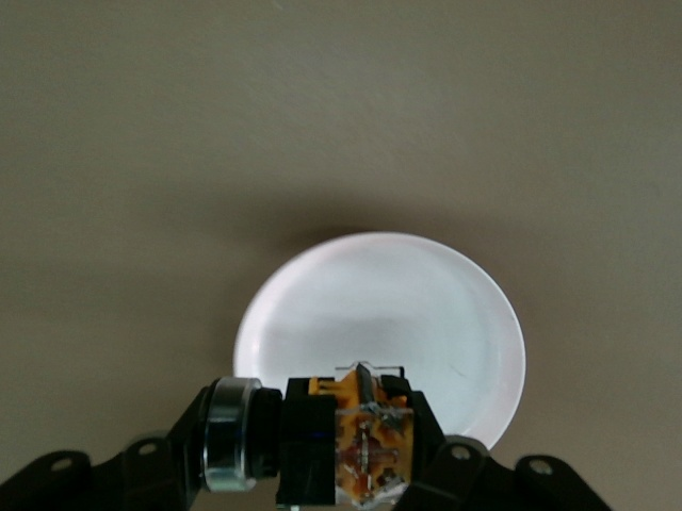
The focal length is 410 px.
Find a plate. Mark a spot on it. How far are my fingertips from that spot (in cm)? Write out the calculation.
Where the fingertips would meet: pixel (316, 407), depth ≈ 16.4 cm
Plate: pixel (382, 298), depth ≈ 26.1 cm
Forward = object depth - fingertip depth = 26.1 - 16.4 = 9.7 cm
Right of the fingertips ≈ 3.5 cm
Down from the fingertips ≈ -3.4 cm
Distance = sqrt(forward^2 + right^2 + down^2) = sqrt(9.7^2 + 3.5^2 + (-3.4)^2) = 10.9 cm
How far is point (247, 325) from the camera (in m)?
0.254
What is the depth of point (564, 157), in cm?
24.4
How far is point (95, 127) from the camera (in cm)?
24.1
